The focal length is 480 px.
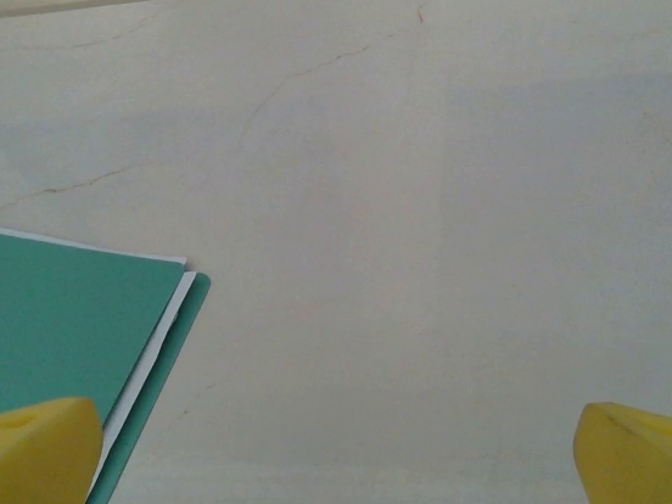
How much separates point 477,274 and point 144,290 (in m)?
0.136

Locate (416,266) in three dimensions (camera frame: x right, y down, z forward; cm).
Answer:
(3.2, 0.6, 19.3)

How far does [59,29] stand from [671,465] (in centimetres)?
46.7

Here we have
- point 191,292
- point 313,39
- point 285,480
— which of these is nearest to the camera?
point 285,480

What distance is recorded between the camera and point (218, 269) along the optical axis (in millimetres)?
205

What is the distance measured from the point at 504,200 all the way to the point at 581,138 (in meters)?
0.055

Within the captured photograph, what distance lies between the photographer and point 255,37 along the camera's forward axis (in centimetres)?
32.8

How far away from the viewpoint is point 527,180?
8.37 inches

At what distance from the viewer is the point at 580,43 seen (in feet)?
0.887

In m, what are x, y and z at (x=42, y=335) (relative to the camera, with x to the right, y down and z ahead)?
(-0.119, 0.034, 0.191)

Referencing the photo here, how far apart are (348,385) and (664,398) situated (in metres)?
0.099

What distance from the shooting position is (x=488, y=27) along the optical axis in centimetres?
29.4

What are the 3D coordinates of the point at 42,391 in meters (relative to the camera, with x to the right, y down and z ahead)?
(-0.110, 0.052, 0.175)

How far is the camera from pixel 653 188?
0.656 ft

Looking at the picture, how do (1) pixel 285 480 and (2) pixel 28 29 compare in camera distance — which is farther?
(2) pixel 28 29

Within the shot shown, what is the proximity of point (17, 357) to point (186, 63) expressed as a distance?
0.216m

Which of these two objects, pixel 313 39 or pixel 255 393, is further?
pixel 313 39

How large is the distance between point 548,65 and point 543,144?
6.6 centimetres

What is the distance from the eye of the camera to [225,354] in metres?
0.179

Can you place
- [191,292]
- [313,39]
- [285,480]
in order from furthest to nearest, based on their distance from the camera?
[313,39], [191,292], [285,480]

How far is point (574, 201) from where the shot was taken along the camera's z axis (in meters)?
0.202

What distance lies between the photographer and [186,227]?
22.3cm
